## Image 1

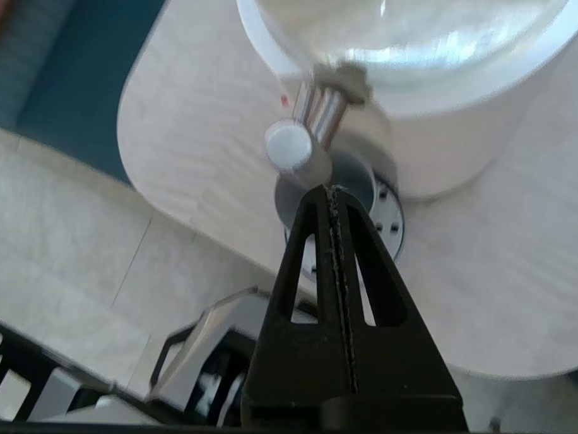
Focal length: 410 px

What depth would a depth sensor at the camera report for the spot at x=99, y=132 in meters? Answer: 0.964
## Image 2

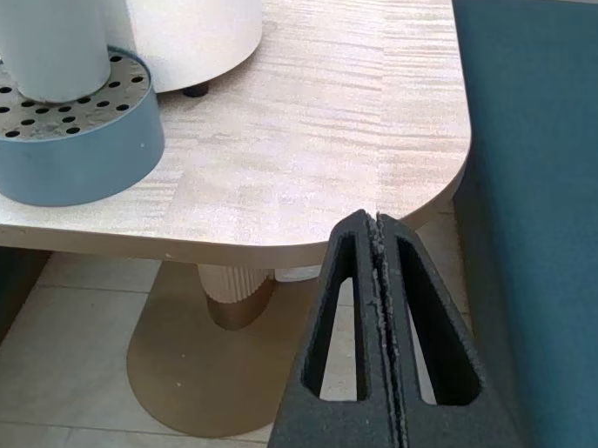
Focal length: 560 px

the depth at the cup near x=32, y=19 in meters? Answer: 0.325
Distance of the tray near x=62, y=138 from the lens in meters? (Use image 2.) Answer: 0.328
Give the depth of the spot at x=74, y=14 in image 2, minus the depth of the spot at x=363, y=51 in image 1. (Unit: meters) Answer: 0.138
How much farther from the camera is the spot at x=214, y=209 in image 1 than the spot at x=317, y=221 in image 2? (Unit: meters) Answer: 0.163
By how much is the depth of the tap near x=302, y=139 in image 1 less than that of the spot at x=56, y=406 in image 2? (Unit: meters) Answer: 0.798
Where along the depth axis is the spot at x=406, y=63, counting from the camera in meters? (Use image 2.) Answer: 0.452
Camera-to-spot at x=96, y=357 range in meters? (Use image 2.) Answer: 1.056
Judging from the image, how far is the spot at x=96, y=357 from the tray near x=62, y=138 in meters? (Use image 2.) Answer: 0.826
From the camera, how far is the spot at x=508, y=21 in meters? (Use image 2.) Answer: 1.175
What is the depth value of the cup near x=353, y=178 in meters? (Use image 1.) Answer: 0.309
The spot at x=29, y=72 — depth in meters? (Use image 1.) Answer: 1.034
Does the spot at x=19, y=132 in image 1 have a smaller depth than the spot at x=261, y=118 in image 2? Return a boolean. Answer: false
